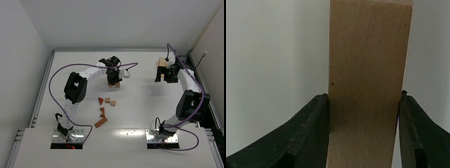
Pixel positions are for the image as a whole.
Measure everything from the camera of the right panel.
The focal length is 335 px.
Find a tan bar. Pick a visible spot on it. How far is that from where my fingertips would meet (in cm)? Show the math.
Where the fingertips would meet: pixel (363, 102), depth: about 14.9 cm
Tan bar: pixel (369, 61), depth: about 12.8 cm
Forward = object depth - fingertip depth = 12.8 - 14.9 = -2.1 cm
Right of the fingertips: about 0.3 cm
Down from the fingertips: about -1.8 cm
Distance = sqrt(forward^2 + right^2 + down^2) = sqrt((-2.1)^2 + 0.3^2 + (-1.8)^2) = 2.8 cm
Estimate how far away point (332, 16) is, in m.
0.121
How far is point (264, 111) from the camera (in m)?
0.210
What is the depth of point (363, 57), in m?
0.127
